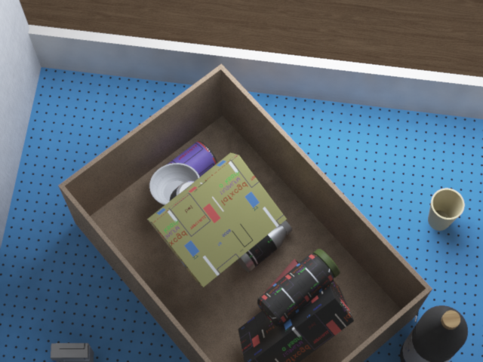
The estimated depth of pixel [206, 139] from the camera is two hundred twenty-four centimetres.
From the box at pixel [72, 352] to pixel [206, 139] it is fifty-five centimetres.
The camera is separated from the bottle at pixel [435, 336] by one hundred eighty-two centimetres.
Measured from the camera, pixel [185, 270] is two hundred thirteen centimetres away.
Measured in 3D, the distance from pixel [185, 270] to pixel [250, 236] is twenty-two centimetres.
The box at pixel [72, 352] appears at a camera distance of one hundred ninety-nine centimetres.
